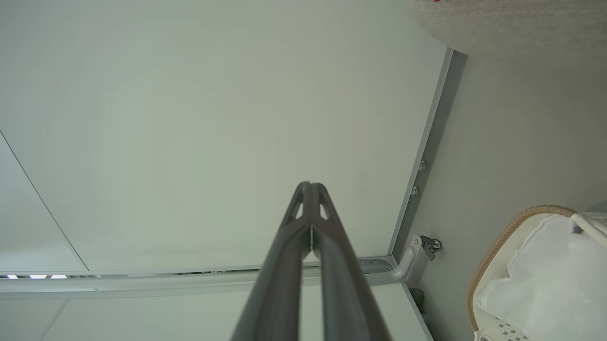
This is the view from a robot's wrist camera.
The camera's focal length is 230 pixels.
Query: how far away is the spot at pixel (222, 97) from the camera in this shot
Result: About 58.7cm from the camera.
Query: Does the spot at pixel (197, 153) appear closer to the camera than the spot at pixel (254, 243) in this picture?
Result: yep
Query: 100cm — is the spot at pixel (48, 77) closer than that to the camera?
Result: yep
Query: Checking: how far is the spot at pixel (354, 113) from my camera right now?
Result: 63.7cm, roughly.
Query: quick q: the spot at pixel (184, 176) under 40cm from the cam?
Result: nope
